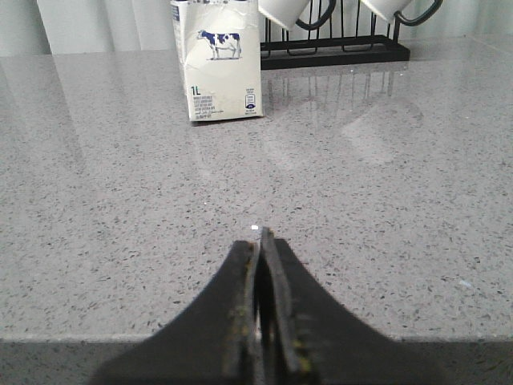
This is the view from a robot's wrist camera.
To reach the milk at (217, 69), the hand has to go left.
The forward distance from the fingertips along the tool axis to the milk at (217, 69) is 283 mm.
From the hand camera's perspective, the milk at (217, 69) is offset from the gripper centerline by 36 mm up.
